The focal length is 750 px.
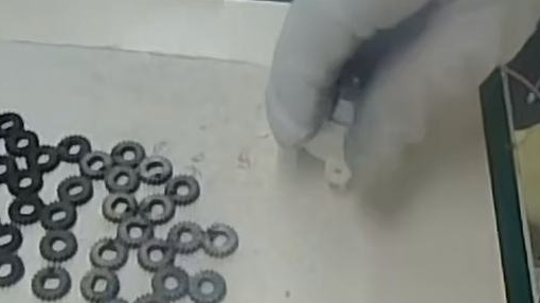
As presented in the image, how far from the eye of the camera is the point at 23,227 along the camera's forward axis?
220 millimetres

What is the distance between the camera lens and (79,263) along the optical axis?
0.700 ft

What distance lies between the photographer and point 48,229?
21.9 cm

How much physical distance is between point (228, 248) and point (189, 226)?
1.4cm

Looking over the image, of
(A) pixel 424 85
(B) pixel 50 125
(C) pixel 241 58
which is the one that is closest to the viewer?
(A) pixel 424 85

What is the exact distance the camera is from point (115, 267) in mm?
214

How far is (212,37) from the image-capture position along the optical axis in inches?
10.90

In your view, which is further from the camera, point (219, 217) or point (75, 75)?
point (75, 75)

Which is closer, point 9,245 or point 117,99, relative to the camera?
point 9,245

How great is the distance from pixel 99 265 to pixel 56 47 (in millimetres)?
94

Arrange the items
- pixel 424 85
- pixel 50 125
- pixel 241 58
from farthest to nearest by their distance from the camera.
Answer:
1. pixel 241 58
2. pixel 50 125
3. pixel 424 85

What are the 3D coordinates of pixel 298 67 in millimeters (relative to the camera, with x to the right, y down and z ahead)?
(8, -23, 205)

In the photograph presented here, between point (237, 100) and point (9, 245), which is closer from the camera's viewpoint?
point (9, 245)

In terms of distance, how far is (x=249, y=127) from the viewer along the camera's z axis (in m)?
0.250

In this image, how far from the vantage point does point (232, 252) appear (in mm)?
219

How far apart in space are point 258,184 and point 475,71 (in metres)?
0.073

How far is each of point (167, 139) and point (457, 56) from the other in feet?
0.316

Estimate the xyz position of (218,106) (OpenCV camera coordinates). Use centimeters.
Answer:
(-1.8, -1.5, 25.5)

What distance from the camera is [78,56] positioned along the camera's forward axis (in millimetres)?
267

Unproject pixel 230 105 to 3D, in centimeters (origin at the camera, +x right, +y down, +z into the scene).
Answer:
(-1.4, -1.6, 25.5)

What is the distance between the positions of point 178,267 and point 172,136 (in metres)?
0.050

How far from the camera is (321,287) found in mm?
213

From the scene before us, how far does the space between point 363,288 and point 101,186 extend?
85mm
